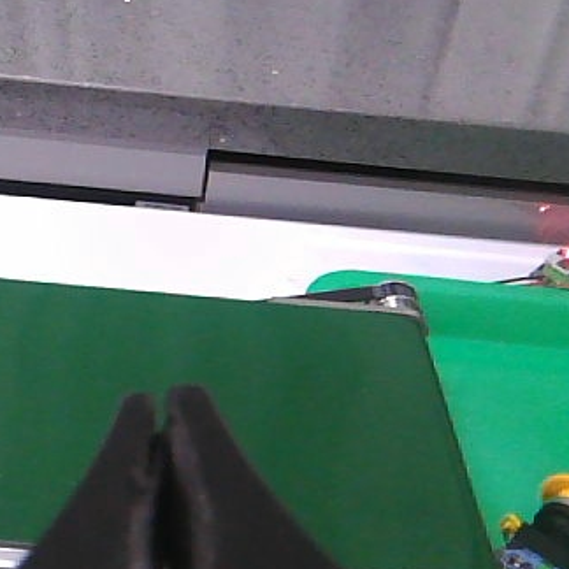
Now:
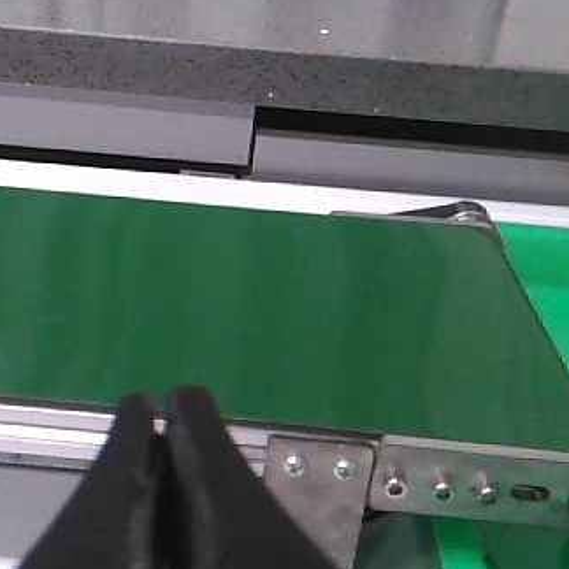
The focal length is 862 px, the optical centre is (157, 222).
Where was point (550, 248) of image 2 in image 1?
[475, 305]
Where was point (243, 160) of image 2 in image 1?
[196, 192]
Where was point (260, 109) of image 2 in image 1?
[213, 152]
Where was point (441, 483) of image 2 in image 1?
out of view
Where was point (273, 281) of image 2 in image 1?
[212, 388]
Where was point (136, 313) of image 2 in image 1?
[85, 431]
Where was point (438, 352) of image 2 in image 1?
[355, 470]
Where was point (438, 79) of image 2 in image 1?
[381, 130]
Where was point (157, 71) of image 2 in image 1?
[112, 115]
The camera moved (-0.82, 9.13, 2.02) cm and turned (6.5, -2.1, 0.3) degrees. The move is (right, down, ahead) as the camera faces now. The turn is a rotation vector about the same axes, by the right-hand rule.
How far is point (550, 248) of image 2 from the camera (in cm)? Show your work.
Same point in image 1: (475, 305)
Lens distortion: small
With the camera's turn undone = (475, 305) rotated by (-6.5, 2.1, -0.3) degrees = (518, 405)
Disparity in y = 405 − 248 = 157 px
Pixels from centre = 405 − 222 = 183 px
Depth = (focal length × move down − pixels from centre × move ahead) ÷ disparity = (862 × 9.13 − 183 × 2.02) ÷ 157 = (7870.06 − 369.66) ÷ 157 = 7500.4 ÷ 157 = 47.8 cm
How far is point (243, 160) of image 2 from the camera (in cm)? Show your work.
Same point in image 1: (196, 192)
Lens distortion: small
With the camera's turn undone = (196, 192) rotated by (-6.5, 2.1, -0.3) degrees = (228, 290)
Disparity in y = 290 − 160 = 130 px
Pixels from centre = 290 − 222 = 68 px
Depth = (focal length × move down − pixels from centre × move ahead) ÷ disparity = (862 × 9.13 − 68 × 2.02) ÷ 130 = (7870.06 − 137.36) ÷ 130 = 7732.7 ÷ 130 = 59.5 cm
